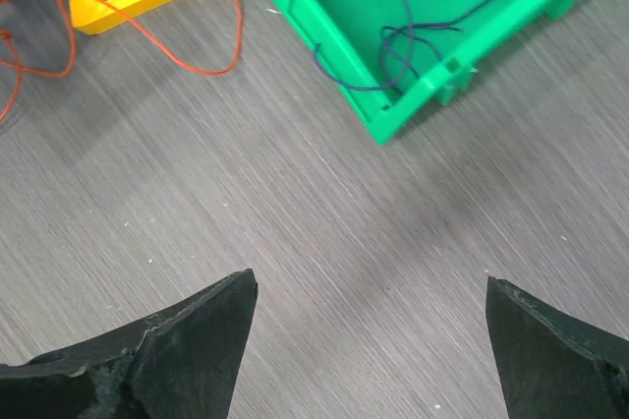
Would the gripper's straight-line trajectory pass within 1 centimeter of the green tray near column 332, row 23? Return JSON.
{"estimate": false}

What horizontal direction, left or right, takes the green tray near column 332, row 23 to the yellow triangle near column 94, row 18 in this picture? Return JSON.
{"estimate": "left"}

